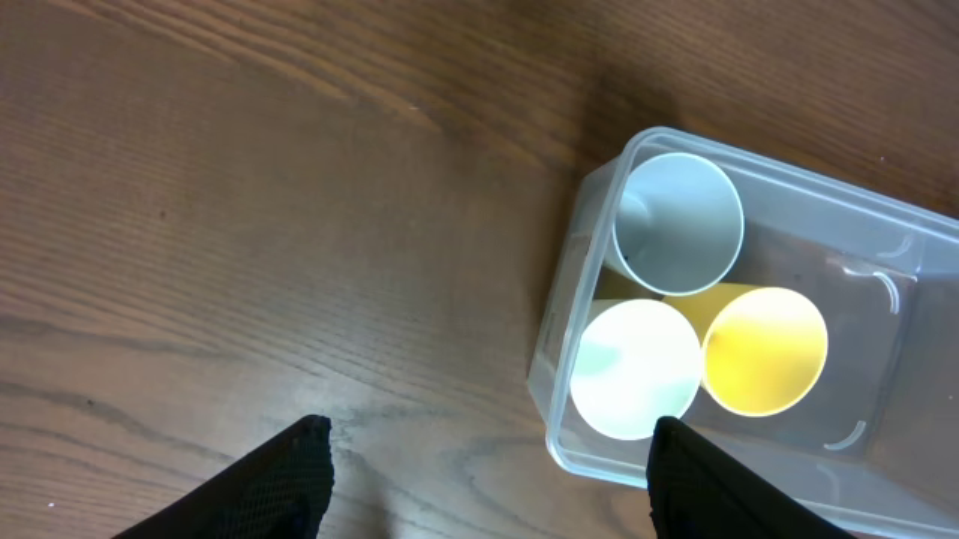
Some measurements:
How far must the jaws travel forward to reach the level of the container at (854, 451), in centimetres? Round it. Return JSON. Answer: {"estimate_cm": 22}
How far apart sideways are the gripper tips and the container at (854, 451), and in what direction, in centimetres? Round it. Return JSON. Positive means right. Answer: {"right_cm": 30}
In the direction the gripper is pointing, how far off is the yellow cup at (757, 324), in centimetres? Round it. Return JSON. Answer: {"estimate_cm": 17}
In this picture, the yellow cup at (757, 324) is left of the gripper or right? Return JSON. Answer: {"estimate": "right"}
